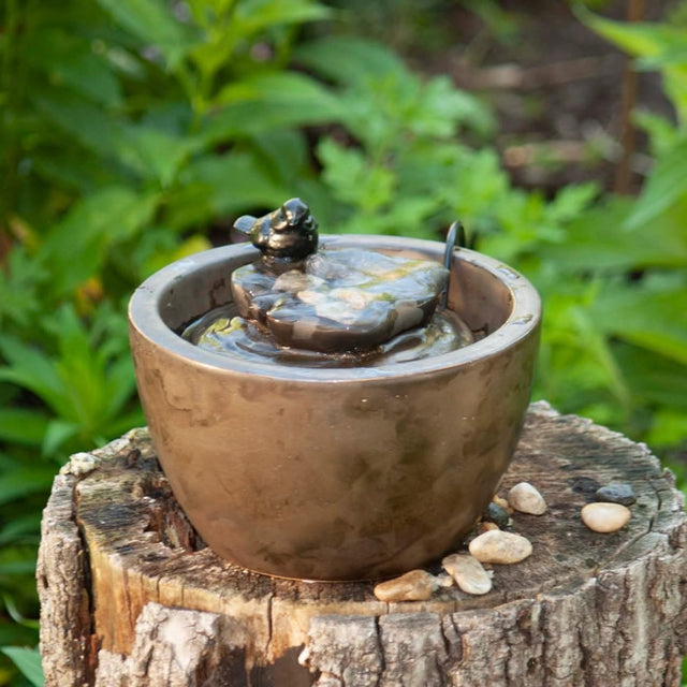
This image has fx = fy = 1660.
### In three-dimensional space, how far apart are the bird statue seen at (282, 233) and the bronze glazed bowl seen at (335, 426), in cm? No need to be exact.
16 cm

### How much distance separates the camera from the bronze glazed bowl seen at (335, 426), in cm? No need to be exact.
97 cm

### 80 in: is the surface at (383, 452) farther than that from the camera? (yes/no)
no

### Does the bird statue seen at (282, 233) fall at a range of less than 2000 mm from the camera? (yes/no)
yes

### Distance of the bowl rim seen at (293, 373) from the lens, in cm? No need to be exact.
97 cm

